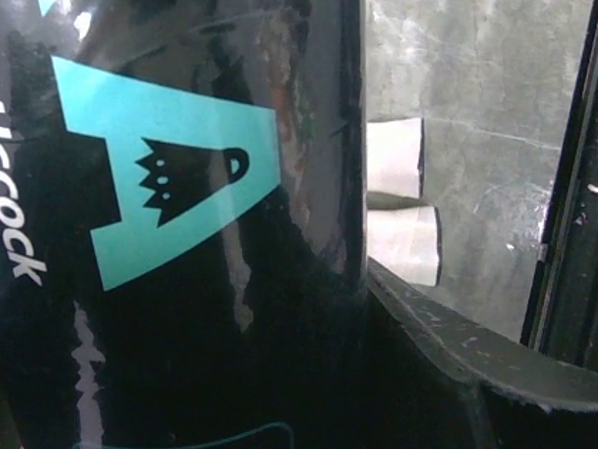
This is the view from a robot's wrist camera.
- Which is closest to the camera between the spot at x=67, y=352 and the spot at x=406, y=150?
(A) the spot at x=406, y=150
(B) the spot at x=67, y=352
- (B) the spot at x=67, y=352
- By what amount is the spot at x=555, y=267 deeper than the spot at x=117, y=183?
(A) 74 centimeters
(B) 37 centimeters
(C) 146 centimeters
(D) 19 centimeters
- (D) 19 centimeters
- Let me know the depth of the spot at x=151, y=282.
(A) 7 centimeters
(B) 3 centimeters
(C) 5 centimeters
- (A) 7 centimeters
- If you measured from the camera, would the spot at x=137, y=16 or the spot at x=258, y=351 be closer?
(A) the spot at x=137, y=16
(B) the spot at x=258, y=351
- (A) the spot at x=137, y=16
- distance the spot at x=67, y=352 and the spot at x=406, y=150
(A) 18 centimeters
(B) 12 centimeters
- (A) 18 centimeters
